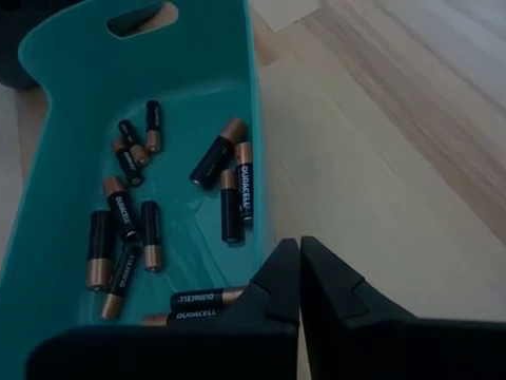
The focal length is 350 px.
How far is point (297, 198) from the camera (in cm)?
19.9
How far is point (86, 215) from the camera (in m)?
0.215
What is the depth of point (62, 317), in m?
0.185
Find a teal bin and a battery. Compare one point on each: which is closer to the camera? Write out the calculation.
Teal bin: pixel (185, 64), depth ≈ 23.2 cm
Battery: pixel (213, 163), depth ≈ 20.7 cm
Compare the depths: 20.7 < 23.2
Answer: battery
